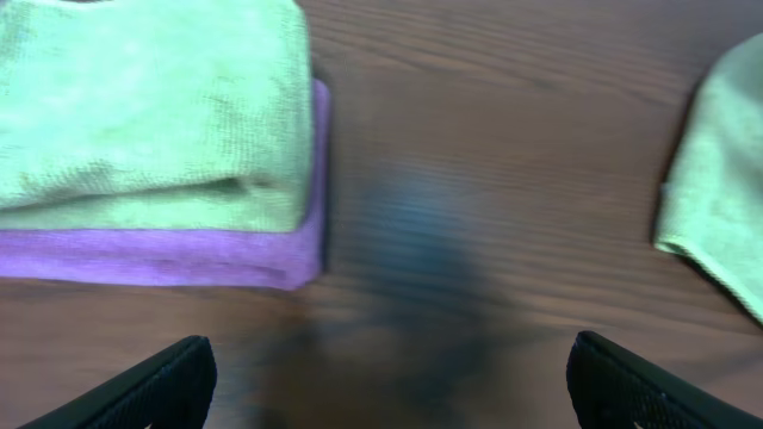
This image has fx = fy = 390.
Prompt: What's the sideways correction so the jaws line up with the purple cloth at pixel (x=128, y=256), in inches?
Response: 4.3 inches to the left

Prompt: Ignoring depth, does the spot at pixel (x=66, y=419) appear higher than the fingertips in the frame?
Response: no

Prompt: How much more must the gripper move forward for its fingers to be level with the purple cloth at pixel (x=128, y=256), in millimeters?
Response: 68 millimeters

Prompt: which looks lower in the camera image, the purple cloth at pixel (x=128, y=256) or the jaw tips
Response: the jaw tips

